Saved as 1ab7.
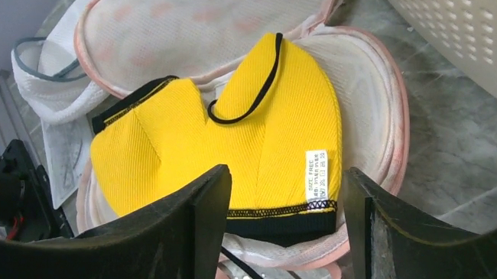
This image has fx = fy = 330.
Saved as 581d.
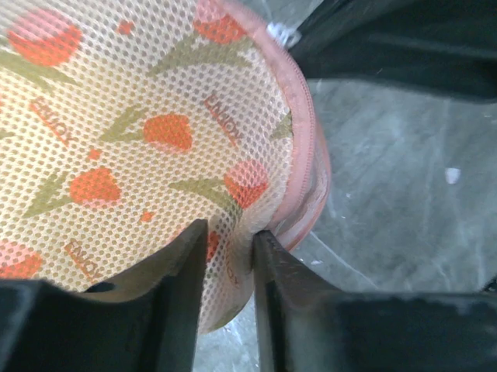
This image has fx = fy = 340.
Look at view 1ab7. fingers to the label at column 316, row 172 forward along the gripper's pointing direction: 28 millimetres.
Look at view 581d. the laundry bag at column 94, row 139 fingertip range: 68 millimetres.
